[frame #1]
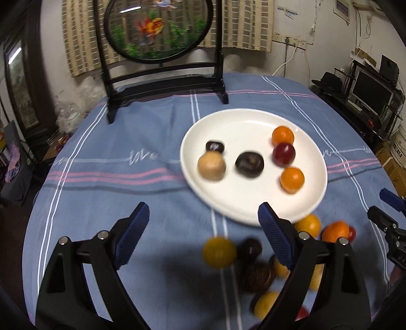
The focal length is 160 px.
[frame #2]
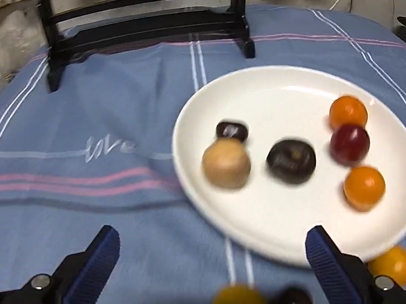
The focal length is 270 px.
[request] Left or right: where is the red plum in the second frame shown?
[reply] right
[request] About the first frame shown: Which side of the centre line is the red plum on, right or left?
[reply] right
